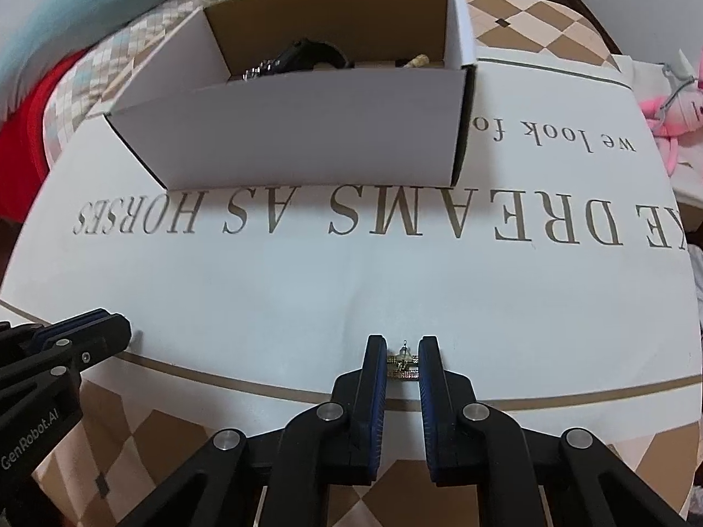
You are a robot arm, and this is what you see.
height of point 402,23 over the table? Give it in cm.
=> 3.3 centimeters
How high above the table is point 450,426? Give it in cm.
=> 5.4 centimeters
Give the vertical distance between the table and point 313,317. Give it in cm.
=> 0.0 centimeters
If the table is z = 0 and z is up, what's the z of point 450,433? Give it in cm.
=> 5.5 centimeters
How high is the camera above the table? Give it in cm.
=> 13.7 centimeters
